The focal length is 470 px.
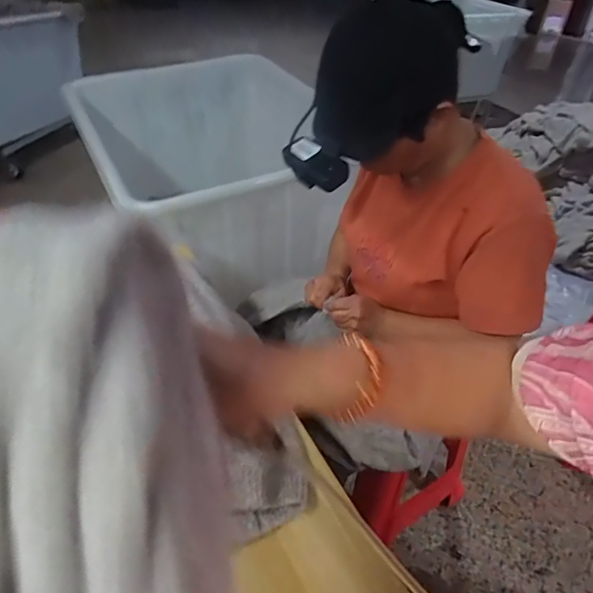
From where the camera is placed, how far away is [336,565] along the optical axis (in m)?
0.583

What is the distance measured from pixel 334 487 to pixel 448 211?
18.21 inches

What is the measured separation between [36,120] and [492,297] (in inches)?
93.05

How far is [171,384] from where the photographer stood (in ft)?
0.607

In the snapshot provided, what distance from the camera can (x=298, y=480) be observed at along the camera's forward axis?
0.642m

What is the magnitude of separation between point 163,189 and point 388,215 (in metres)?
1.159

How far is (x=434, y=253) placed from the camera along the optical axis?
2.404 ft

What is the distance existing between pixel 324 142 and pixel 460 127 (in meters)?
0.186

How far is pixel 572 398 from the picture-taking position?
0.904 ft

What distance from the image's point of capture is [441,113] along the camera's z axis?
24.42 inches

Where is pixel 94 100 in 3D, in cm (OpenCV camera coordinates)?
(-65.5, -63.7, 151.7)

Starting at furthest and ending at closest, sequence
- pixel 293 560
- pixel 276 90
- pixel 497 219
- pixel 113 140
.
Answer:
pixel 113 140 → pixel 276 90 → pixel 497 219 → pixel 293 560

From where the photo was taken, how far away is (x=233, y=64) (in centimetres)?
145.8

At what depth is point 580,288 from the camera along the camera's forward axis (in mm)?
2154

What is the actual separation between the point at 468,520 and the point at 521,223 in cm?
101.4

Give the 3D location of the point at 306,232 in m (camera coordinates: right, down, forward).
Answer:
(0.027, -0.173, 1.260)

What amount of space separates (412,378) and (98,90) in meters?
1.544

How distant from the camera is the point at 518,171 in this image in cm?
69.5

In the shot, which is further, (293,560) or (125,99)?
(125,99)

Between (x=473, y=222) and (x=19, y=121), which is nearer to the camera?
(x=473, y=222)

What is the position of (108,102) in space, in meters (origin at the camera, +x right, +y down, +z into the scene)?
(-0.624, -0.643, 1.551)

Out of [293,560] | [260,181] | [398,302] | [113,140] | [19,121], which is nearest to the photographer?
[293,560]
